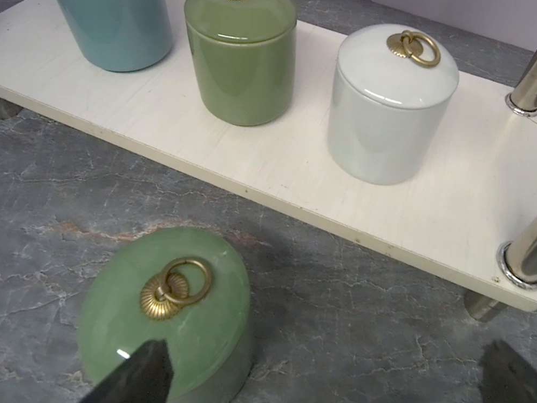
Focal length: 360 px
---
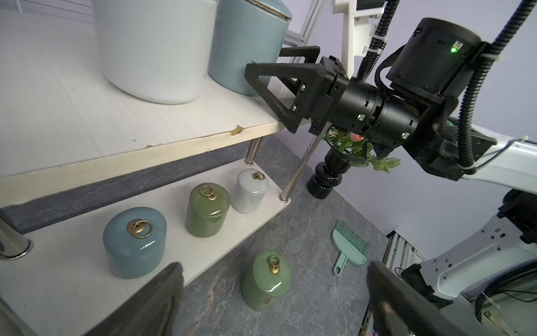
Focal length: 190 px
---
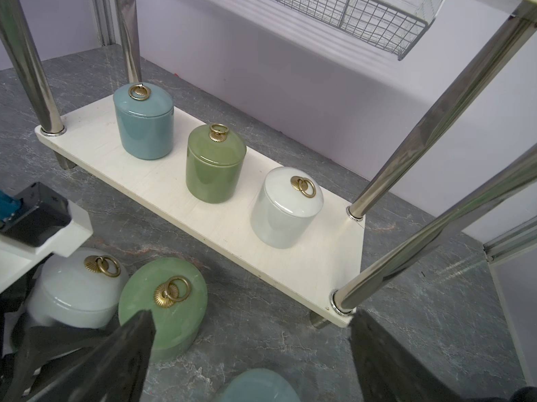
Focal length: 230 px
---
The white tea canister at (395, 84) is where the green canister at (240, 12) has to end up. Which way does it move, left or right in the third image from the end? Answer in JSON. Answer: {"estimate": "right"}
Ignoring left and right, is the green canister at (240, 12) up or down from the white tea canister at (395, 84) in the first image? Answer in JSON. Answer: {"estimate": "up"}
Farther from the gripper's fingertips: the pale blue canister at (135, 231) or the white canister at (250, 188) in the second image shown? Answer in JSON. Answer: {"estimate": "white canister"}
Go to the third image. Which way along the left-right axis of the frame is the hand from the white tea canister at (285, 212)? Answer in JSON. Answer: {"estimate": "left"}
